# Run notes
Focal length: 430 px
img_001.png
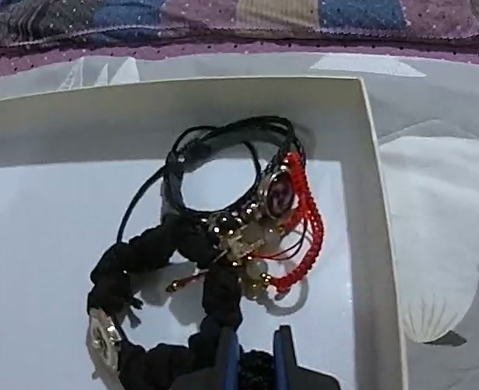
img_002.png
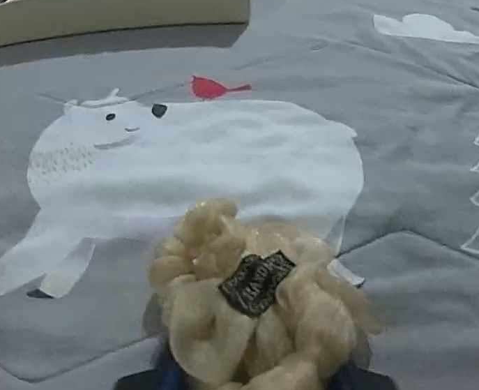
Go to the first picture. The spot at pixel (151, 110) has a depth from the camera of 0.210 meters.
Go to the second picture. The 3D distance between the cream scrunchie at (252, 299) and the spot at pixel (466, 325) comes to 0.075 meters.
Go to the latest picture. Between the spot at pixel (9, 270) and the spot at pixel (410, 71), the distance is 0.217 meters.
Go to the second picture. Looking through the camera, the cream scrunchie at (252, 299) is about 0.110 meters away.
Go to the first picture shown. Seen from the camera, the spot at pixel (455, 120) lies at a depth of 0.214 meters.
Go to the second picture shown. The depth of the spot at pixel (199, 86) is 0.210 meters.
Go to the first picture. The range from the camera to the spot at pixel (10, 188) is 0.215 meters.
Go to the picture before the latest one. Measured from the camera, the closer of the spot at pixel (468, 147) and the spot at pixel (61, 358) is the spot at pixel (61, 358).
